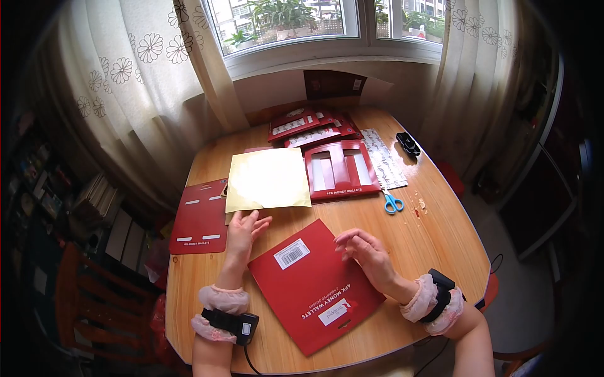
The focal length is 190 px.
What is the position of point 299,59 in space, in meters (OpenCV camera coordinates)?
(0.004, -0.509, 0.640)

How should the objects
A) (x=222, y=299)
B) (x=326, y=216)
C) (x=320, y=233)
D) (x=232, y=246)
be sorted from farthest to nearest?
1. (x=326, y=216)
2. (x=320, y=233)
3. (x=232, y=246)
4. (x=222, y=299)

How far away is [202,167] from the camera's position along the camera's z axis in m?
0.67

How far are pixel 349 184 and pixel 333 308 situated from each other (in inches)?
12.03

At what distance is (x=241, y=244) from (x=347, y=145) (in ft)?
2.19

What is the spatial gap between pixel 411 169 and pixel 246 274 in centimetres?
54.3

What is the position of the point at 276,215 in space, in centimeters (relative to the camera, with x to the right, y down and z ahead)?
(-5.5, 7.0, 48.7)

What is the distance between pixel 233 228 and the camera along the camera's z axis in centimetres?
37.5

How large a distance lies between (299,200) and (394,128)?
487 mm

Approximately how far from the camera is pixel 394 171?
0.52 metres

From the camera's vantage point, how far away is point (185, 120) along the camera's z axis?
2.181 feet

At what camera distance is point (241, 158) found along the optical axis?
0.56m

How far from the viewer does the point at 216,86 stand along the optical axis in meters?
0.58

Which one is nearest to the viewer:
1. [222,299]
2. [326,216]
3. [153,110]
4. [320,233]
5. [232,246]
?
[222,299]

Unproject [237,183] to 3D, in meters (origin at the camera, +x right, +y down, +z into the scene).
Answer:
(-0.161, -0.014, 0.495)

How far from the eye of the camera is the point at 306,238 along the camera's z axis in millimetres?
412

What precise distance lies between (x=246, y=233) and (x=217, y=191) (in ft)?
0.90

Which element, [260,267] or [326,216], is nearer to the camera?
[260,267]

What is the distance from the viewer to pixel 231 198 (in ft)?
1.52

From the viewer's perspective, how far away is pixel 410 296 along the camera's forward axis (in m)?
0.26

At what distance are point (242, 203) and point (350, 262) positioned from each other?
28.1 centimetres

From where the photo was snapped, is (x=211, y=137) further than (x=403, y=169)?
Yes

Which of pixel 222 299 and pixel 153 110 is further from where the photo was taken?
pixel 153 110
